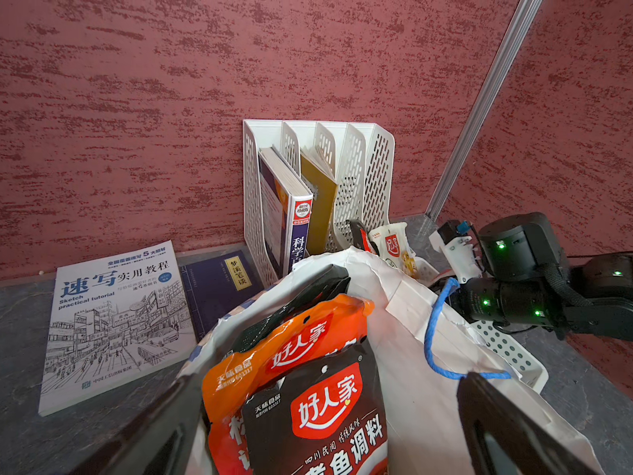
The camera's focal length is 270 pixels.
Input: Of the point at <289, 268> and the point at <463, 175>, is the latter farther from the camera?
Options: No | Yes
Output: Yes
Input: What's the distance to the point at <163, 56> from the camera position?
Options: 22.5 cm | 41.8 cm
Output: 41.8 cm
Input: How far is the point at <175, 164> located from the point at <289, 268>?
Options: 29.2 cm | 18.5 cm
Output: 29.2 cm
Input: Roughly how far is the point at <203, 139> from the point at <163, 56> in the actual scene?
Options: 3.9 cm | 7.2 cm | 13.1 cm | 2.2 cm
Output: 13.1 cm
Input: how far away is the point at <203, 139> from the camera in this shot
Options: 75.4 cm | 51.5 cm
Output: 51.5 cm
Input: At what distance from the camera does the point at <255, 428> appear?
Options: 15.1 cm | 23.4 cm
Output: 23.4 cm
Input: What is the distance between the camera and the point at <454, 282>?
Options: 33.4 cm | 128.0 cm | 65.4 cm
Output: 33.4 cm
